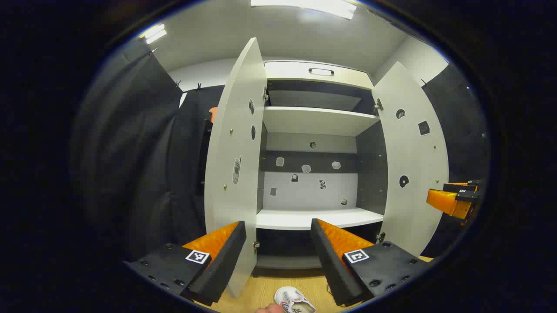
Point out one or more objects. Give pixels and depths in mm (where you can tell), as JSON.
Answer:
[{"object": "shoe cabinet", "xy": [313, 174], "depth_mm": 709}, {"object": "wooden floor", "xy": [261, 291]}]

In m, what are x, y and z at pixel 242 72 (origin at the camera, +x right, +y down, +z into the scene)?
(-0.073, -0.204, 0.235)

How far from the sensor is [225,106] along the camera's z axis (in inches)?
7.50

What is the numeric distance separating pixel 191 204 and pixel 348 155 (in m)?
1.15

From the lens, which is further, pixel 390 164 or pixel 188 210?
pixel 188 210

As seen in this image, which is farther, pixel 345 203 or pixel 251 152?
pixel 345 203

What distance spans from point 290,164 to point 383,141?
47.0cm

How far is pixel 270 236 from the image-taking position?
616 millimetres

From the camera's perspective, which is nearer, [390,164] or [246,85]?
[246,85]

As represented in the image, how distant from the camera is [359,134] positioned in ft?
2.20

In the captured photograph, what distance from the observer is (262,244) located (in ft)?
1.71

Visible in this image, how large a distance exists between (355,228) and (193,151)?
1194 mm

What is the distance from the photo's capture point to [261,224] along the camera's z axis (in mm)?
387

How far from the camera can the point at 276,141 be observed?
2.430 feet

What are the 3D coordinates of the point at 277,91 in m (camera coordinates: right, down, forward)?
(0.000, -0.372, 0.615)

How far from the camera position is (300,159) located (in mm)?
723

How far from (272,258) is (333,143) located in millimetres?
710

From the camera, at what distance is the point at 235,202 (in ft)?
0.77
